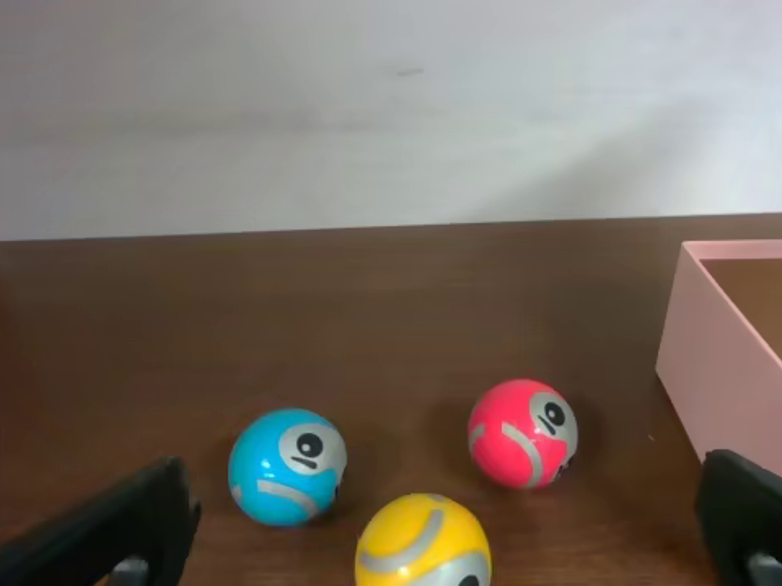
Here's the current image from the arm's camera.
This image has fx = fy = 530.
Please identify whether the red ball near (x=523, y=433) or the yellow ball near (x=422, y=547) is farther from the gripper's fingertips.
Answer: the red ball
If the robot picked up the yellow ball near (x=422, y=547) and carried it over to the blue ball near (x=289, y=458), would it move up or down in the image?
Answer: up
gripper moves left: farther from the blue ball near (x=289, y=458)? Write 1 for yes and 0 for no.
Answer: 0
